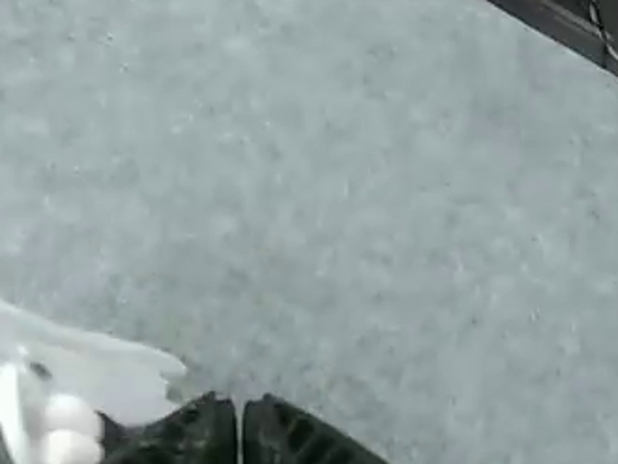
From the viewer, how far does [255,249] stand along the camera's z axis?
35.7 cm

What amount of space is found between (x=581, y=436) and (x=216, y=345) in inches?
6.19

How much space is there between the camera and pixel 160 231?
1.156 ft

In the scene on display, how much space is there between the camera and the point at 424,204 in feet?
1.271

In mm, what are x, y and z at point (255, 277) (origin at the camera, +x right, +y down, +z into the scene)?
(-22, 19, 350)

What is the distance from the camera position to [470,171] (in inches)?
15.84

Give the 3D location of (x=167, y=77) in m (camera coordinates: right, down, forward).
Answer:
(-0.064, -0.069, 0.391)

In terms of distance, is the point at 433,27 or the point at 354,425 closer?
the point at 354,425

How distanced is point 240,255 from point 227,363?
0.049m

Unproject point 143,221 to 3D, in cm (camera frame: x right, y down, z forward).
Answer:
(-6.8, -0.4, 35.3)

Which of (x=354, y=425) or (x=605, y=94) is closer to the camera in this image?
(x=354, y=425)

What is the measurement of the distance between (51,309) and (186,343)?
0.053 meters

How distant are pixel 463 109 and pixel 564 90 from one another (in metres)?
0.060

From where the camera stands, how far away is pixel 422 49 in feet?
1.421

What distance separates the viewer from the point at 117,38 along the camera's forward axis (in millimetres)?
396

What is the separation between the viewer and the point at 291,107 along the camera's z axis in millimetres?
398

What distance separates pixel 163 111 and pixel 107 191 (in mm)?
49

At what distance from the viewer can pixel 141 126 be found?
0.376 m

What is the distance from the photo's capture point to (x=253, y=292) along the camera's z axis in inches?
13.67

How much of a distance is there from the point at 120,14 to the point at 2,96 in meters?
0.070
